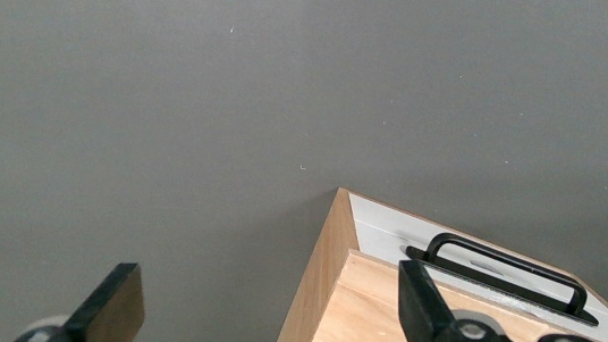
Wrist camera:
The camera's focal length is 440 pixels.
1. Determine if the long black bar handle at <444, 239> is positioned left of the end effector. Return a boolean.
false
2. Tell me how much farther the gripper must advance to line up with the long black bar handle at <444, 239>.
10.6 inches
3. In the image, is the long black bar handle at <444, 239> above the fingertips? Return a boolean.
true
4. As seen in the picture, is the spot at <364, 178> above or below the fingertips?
above
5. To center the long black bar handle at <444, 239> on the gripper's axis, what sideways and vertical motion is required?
right by 6.1 inches / down by 3.0 inches
